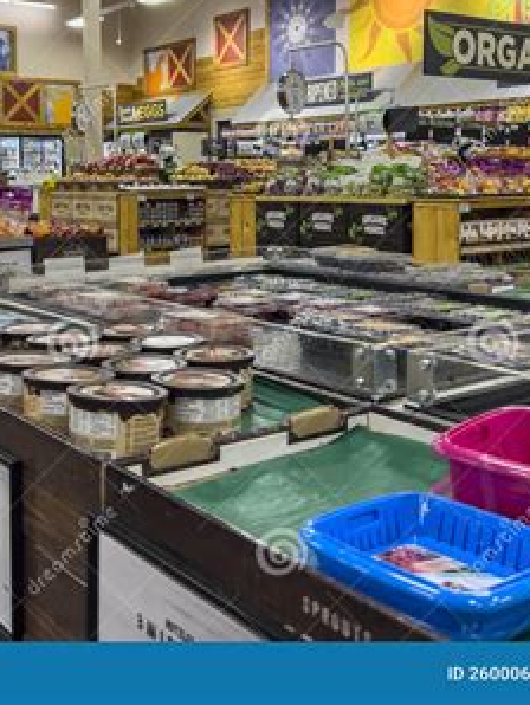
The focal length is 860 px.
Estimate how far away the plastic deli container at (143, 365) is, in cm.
164.6
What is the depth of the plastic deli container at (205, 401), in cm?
141.8
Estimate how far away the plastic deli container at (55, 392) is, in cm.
145.5
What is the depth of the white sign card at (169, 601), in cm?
109.8
